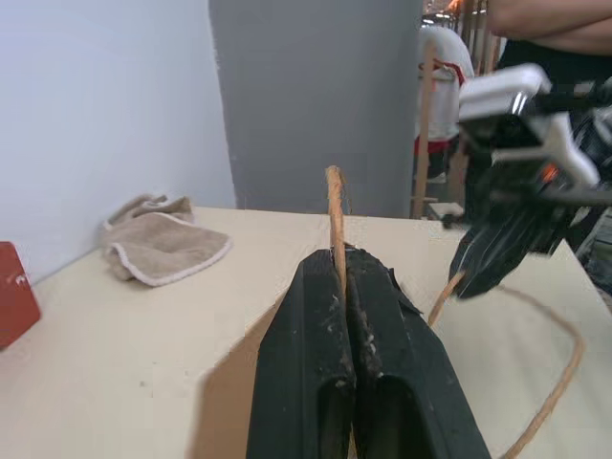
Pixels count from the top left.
**Question:** 30 centimeters: is the person seen at (555, 25) farther than that from the camera?
[a] Yes [b] No
**Answer:** a

**Question:** Please compare the surface at (387, 296) and the surface at (110, 236) and say which is nearer to the camera.
[a] the surface at (110, 236) [b] the surface at (387, 296)
**Answer:** b

**Question:** Estimate the distance between the camera and the surface at (553, 218).
[a] 20.7 centimeters [b] 44.6 centimeters
**Answer:** a

**Question:** Please report the distance between the lens and the surface at (326, 323).
[a] 3.8 centimeters [b] 6.3 centimeters
**Answer:** b

